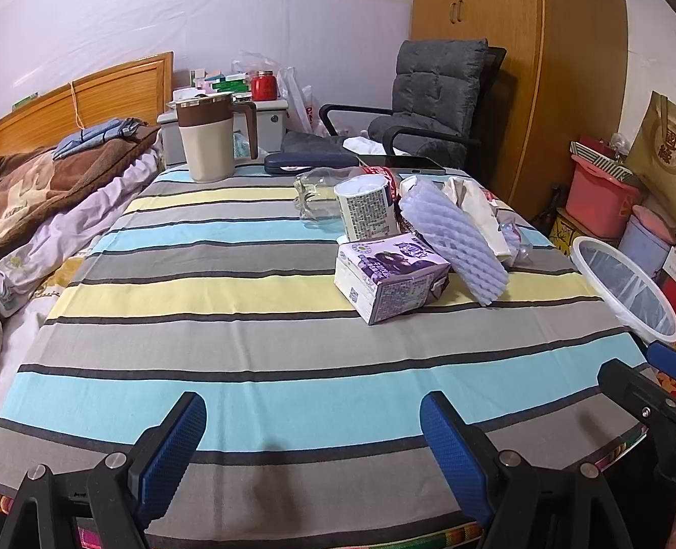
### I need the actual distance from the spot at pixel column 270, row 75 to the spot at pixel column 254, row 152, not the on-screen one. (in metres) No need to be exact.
0.60 metres

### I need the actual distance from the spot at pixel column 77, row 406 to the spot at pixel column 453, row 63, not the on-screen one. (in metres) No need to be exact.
0.91 metres

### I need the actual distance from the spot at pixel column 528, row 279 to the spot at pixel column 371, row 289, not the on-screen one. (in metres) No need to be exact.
0.20 metres

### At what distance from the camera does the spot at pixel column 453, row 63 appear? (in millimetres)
619 millimetres

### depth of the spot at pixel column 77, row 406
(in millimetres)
128 millimetres

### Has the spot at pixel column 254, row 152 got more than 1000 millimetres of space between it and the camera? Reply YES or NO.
NO

